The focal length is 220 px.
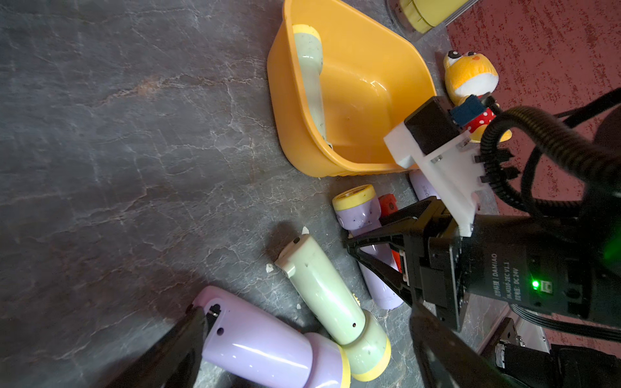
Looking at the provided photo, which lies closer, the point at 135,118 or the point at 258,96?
the point at 135,118

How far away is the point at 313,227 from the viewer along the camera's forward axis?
223mm

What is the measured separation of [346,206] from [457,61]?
48.3 centimetres

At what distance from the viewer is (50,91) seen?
13.3 cm

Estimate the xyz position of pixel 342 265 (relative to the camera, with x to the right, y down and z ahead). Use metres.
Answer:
(0.037, 0.074, 0.234)

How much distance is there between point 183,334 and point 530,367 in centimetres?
49.1

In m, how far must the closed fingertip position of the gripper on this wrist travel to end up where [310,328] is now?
0.12

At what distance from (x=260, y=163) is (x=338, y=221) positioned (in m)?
0.10

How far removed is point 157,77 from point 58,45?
0.05 m

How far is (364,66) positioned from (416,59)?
7.0cm

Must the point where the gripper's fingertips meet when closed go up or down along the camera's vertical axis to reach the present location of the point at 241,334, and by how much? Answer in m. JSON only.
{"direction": "down", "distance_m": 0.031}

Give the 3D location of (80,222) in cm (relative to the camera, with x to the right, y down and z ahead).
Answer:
(-13.5, 1.7, 12.9)

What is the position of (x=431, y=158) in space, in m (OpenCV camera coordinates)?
(0.089, -0.022, 0.156)

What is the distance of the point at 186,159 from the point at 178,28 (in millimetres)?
110

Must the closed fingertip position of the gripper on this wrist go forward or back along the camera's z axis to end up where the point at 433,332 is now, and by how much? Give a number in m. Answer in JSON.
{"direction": "back", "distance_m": 0.017}

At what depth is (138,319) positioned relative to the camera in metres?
0.14

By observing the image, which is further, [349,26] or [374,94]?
[374,94]

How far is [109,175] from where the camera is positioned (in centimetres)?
14.1

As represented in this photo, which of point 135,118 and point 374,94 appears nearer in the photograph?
point 135,118

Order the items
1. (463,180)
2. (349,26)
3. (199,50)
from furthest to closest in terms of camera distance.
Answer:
1. (349,26)
2. (199,50)
3. (463,180)

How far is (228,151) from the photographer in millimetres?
189

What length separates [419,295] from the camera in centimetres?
16.8

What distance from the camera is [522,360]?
336mm

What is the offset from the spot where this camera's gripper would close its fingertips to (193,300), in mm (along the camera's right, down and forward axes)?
(-75, 16, 47)

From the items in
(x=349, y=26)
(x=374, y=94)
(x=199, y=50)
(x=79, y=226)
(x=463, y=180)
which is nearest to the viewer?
(x=79, y=226)

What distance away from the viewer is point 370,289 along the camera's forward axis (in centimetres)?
23.1

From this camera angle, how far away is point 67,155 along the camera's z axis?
0.13 metres
